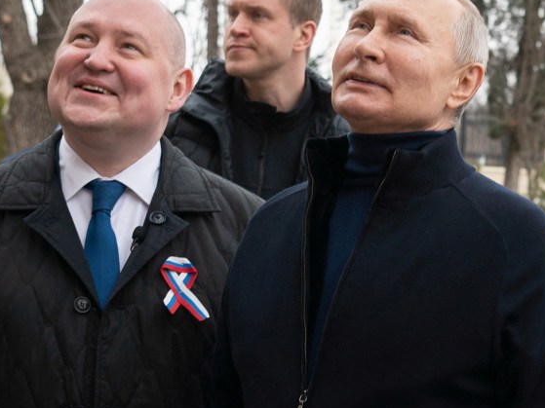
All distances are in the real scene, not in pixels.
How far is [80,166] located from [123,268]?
29 centimetres

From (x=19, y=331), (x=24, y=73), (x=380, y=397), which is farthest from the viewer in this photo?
(x=24, y=73)

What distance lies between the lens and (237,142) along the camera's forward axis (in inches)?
184

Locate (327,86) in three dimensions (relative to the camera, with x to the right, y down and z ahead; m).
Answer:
(0.19, -0.42, 4.78)

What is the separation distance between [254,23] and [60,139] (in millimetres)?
1616

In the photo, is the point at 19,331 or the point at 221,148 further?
the point at 221,148

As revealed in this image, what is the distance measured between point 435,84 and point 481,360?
0.56 m

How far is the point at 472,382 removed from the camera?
2.41 metres

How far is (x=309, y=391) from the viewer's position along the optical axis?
2483mm

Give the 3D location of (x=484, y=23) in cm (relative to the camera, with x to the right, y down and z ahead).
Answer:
(44, -37, 279)

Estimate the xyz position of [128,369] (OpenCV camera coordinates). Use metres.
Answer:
(-0.31, 0.36, 2.88)

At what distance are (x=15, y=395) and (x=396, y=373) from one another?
0.92 meters

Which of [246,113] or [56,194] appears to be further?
[246,113]

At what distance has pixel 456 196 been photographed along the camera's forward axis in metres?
2.54

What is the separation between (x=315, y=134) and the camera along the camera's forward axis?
4.68 m

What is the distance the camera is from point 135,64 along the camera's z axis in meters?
3.01

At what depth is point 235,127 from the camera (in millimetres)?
4687

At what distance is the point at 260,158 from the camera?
4658mm

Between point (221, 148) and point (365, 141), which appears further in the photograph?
point (221, 148)

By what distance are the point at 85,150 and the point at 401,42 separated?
83 centimetres

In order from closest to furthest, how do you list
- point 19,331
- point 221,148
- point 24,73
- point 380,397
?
point 380,397, point 19,331, point 221,148, point 24,73

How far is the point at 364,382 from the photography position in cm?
243

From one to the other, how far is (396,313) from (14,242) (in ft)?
3.16
